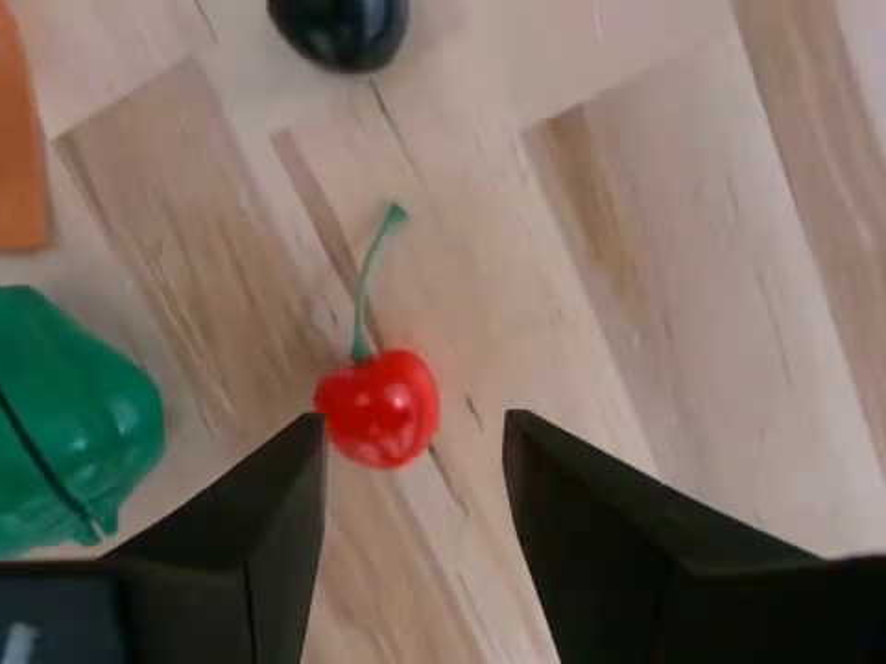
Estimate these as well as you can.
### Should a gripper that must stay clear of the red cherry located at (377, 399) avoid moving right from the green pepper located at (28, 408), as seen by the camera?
yes

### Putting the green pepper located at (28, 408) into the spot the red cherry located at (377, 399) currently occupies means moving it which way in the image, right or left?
right

